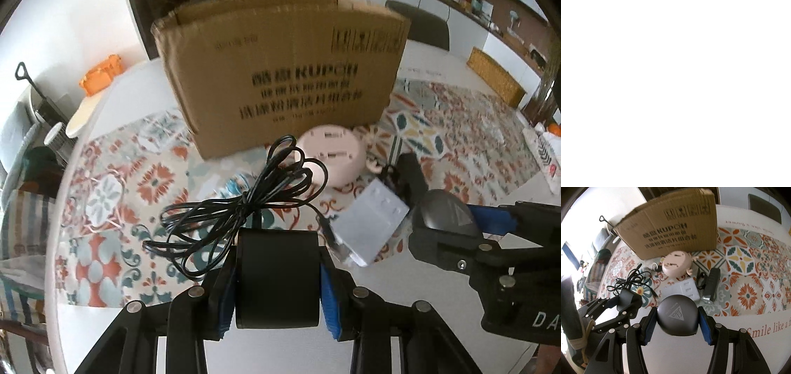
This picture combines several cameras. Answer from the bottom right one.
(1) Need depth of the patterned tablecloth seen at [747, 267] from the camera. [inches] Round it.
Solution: 7 in
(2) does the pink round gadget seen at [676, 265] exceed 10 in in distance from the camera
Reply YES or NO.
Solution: NO
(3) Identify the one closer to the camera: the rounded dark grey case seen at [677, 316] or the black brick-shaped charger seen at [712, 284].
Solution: the rounded dark grey case
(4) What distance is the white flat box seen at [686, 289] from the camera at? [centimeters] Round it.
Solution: 18 cm
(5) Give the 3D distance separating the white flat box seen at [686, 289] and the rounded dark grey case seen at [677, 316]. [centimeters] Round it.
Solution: 9 cm
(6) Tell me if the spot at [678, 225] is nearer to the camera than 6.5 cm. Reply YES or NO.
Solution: NO
